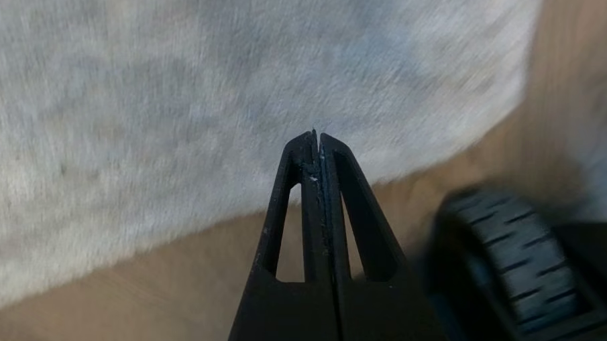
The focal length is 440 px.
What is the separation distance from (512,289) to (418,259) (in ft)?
0.419

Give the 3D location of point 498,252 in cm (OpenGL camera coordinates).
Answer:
(15.9, -6.8, -36.3)

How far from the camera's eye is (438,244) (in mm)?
448

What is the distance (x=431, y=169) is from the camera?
0.411m

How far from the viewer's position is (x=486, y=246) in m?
0.371

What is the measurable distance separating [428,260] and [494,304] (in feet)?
0.348

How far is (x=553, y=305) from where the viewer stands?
35.7 cm

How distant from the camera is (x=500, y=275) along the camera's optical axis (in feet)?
1.202

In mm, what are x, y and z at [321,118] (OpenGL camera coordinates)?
(12, 37, -317)

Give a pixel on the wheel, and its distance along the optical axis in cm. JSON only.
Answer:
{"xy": [512, 258], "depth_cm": 36.1}

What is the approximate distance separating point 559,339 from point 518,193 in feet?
0.626

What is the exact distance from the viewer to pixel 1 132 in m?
0.229

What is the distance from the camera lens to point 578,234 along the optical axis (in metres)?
0.450

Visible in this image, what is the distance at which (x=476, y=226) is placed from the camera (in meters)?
0.378
